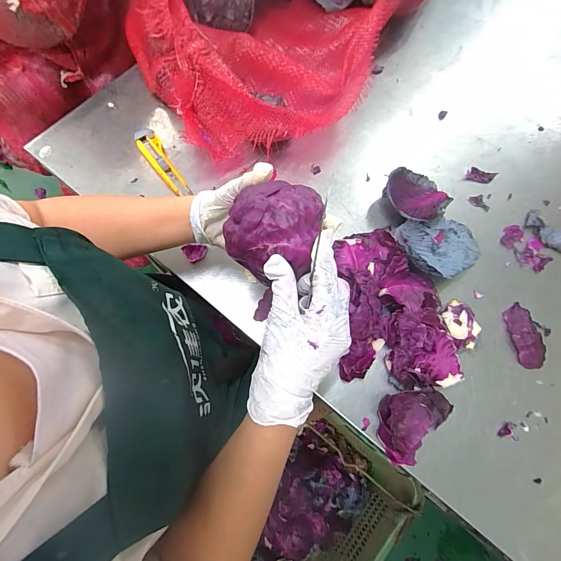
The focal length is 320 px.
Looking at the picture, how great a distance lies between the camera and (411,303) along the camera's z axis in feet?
1.405

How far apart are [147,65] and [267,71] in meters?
0.221

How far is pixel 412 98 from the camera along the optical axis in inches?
24.47

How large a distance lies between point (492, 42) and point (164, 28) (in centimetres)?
66.5

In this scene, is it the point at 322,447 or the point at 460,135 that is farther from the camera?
the point at 322,447

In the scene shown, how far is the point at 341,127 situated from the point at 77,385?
22.81 inches

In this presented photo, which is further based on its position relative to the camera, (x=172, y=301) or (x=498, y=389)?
(x=498, y=389)

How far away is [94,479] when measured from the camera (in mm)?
196

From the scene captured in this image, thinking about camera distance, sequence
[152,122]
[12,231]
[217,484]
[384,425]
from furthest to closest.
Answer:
[152,122] > [384,425] > [217,484] > [12,231]

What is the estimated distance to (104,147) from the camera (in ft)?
1.865

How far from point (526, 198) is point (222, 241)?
1.760 ft

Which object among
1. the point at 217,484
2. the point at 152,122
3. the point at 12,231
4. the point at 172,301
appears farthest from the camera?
the point at 152,122

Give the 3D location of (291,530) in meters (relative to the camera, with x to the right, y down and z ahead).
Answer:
(0.034, 0.770, 0.975)

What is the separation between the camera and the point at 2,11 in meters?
0.456

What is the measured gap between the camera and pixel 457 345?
0.442 m

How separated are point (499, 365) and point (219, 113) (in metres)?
0.591

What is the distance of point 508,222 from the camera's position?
1.774 ft

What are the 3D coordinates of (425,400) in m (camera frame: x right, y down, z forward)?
(0.195, 0.161, 0.426)

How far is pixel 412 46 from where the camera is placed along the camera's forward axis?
2.197 feet

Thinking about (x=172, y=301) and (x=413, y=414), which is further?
(x=413, y=414)

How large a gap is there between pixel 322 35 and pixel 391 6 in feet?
0.450

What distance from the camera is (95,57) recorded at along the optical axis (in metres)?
0.643

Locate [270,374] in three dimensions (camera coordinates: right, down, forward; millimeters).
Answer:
(-9, 81, 273)
